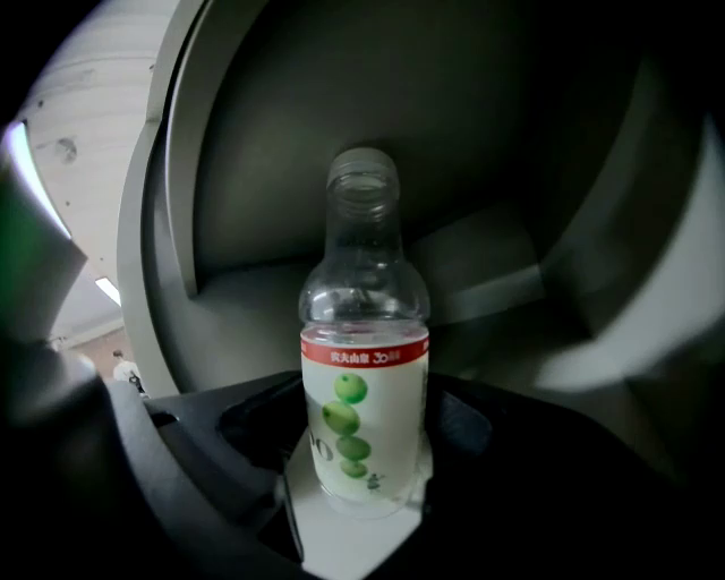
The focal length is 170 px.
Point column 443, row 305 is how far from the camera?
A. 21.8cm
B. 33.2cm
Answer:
B.
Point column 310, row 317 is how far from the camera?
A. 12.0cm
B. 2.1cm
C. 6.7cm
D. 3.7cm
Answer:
C.
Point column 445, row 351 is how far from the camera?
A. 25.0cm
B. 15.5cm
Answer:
A.
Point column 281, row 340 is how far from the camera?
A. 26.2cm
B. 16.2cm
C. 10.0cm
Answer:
B.
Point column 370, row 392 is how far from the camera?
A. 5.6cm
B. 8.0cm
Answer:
A.
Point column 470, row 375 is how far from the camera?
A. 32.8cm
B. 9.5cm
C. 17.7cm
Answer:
C.
